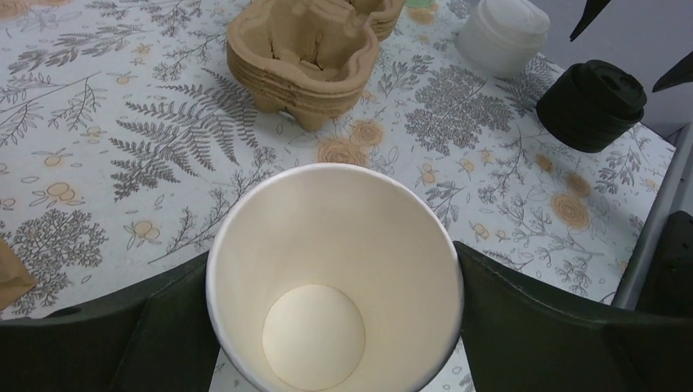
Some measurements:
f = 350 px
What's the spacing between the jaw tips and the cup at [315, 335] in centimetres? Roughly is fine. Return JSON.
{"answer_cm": 4}
